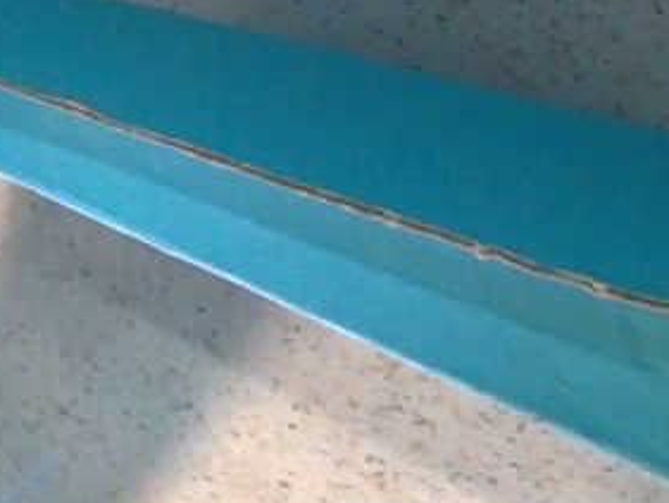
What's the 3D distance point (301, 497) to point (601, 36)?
Straight line: 16.9 cm.

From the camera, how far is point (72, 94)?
Roughly 16.5 cm from the viewpoint.

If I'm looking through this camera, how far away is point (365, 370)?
It's about 28.4 cm away.

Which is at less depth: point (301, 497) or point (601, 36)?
Should be point (601, 36).

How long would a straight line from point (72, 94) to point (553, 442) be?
The distance is about 15.5 cm.

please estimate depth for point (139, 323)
The camera is 34.2 cm from point (139, 323).

